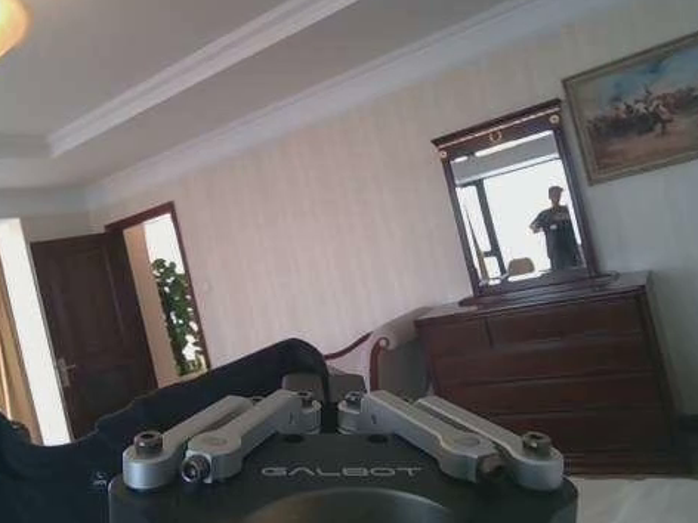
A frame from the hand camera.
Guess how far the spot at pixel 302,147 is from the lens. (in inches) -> 161.3 inches
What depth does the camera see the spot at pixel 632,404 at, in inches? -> 112.4 inches
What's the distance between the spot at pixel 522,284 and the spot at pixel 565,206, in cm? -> 50.4 centimetres
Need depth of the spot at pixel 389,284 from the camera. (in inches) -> 154.4 inches
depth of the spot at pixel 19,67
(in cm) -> 272.1 centimetres
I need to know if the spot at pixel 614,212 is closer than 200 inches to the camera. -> yes
